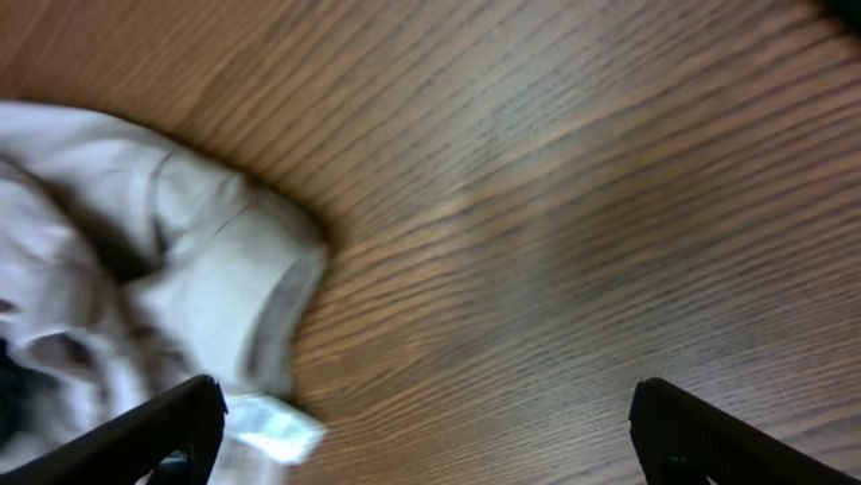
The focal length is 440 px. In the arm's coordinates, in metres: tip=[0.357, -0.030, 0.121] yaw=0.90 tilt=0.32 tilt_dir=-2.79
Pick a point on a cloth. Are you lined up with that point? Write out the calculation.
Cloth: at (163, 260)
Going straight down, the gripper lands at: (500, 245)
Gap right in the image ≈ -0.186 m
Gap up in the image ≈ -0.018 m
Image right, in the arm's axes = (cos(yaw), sin(yaw)) = (cos(0.90), sin(0.90)) = (0.622, 0.783)
Image up, in the arm's axes = (-sin(yaw), cos(yaw)) = (-0.783, 0.622)
Move = gap right * image right + gap up * image up = -0.186 * (0.622, 0.783) + (-0.018) * (-0.783, 0.622) = (-0.102, -0.157) m
New position = tip + move = (0.357, -0.030) + (-0.102, -0.157) = (0.255, -0.187) m
Distance to move = sqrt((-0.102)^2 + (-0.157)^2) = 0.187 m
Lined up (within 0.02 m)? 0.187 >= 0.02, so no
